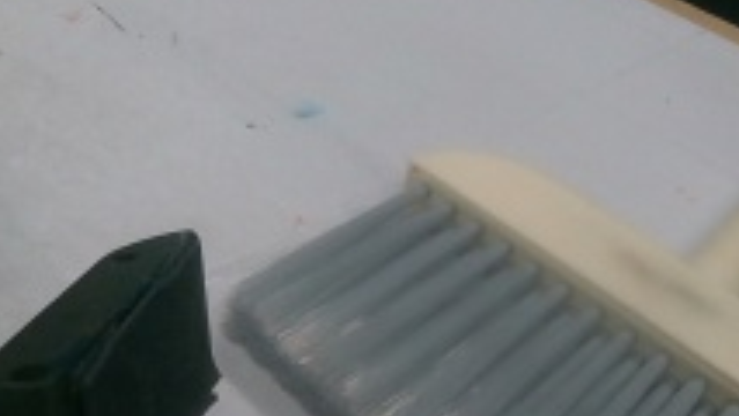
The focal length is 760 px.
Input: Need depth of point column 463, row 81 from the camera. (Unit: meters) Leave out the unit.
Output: 0.305
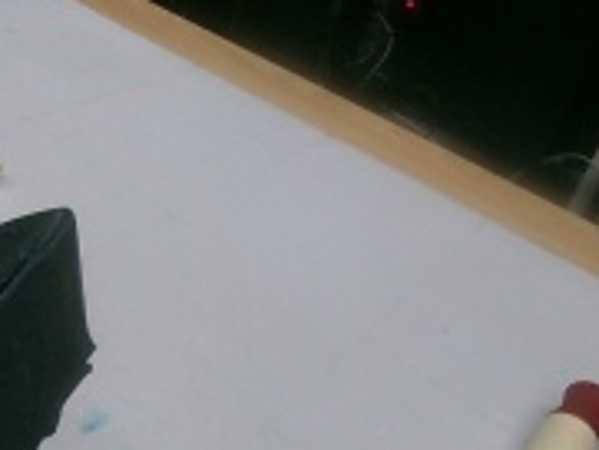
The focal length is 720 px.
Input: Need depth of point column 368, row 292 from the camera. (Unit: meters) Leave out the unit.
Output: 0.358
